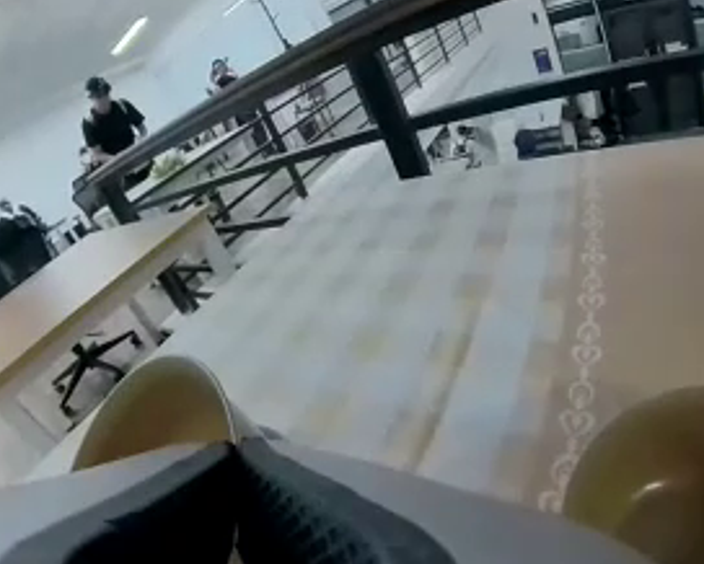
distance camera to the spot at x=565, y=107:
5.449 metres.
the spot at x=286, y=335 distance from lens:
0.388 metres.
the spot at x=474, y=252 or the spot at x=511, y=27 farther away:
The spot at x=511, y=27.
the spot at x=454, y=337 depth:
0.310 metres.
distance camera to the spot at x=555, y=203:
0.398 metres.
